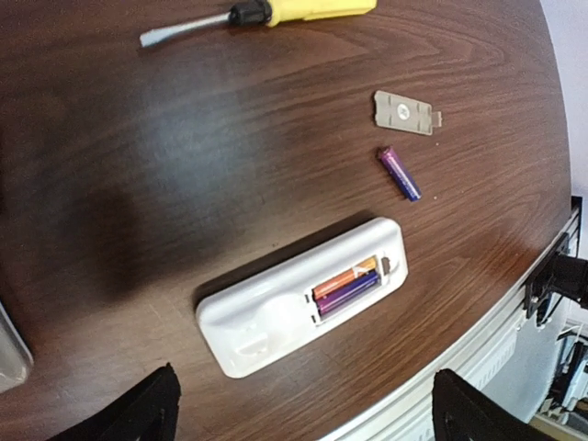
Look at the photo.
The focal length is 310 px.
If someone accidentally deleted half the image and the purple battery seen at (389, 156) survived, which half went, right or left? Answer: left
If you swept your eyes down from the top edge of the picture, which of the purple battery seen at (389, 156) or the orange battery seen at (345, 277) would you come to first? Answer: the purple battery
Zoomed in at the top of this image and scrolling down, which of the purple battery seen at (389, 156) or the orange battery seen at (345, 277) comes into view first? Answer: the purple battery
